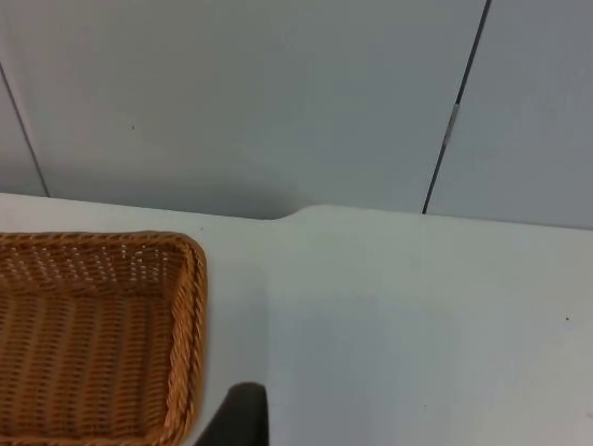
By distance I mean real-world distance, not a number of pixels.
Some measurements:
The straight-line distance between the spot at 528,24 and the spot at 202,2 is 9.6 in.
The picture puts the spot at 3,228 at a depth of 25.4 in.
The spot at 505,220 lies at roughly 26.4 in from the camera.
